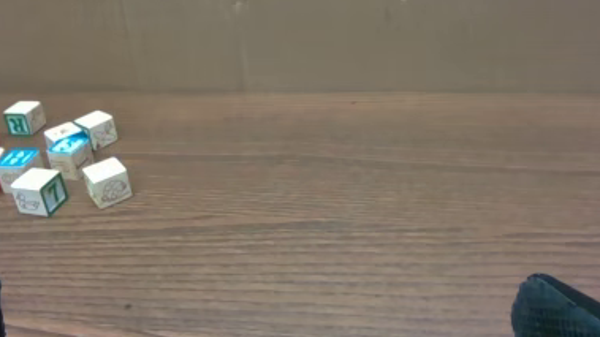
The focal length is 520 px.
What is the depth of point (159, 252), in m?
0.389
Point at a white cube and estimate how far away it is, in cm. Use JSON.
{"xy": [106, 176], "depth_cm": 43.7}
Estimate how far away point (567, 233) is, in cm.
37.0
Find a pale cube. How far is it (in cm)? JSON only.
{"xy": [40, 193], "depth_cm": 43.2}
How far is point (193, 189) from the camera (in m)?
0.465
